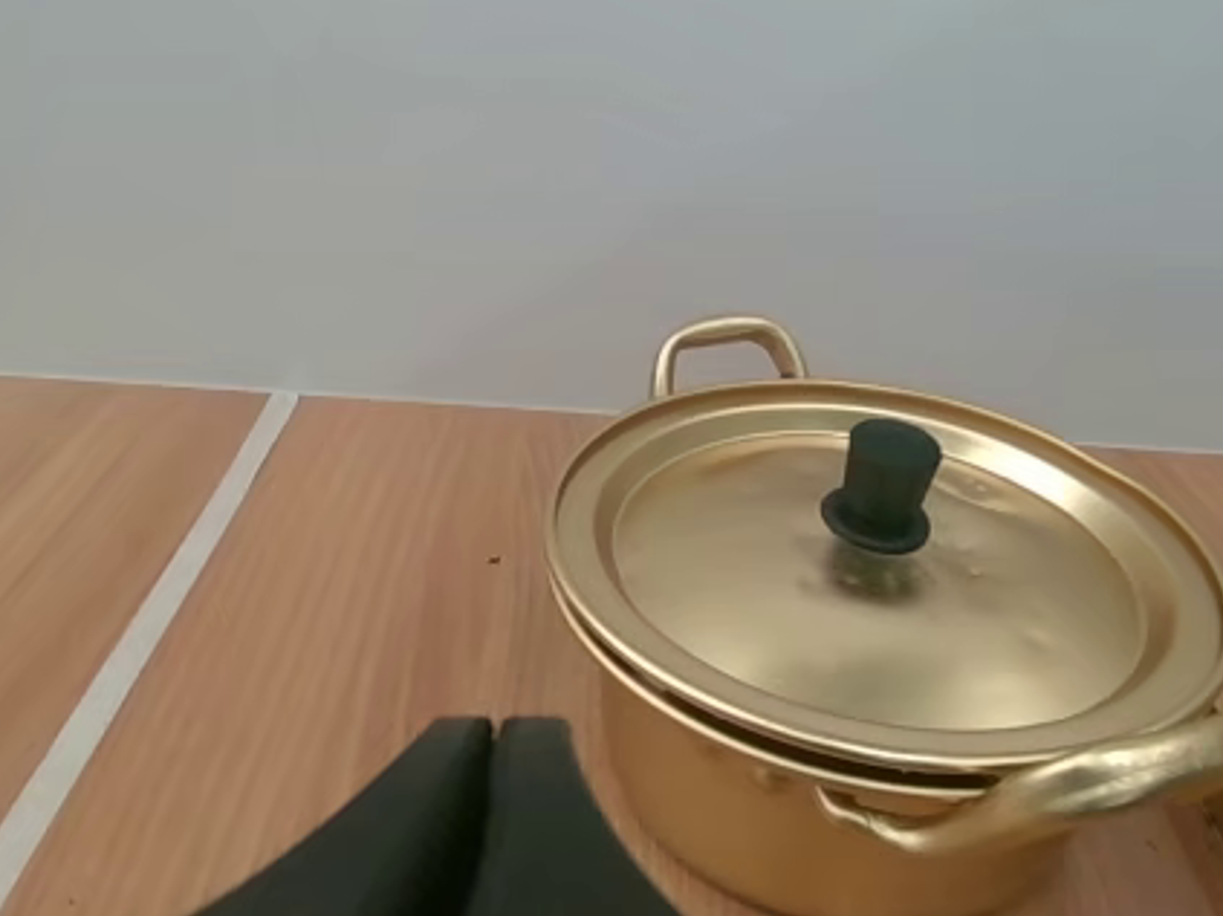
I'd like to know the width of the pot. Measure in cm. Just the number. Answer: 16
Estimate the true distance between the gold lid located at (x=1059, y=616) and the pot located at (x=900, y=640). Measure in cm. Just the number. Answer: 4
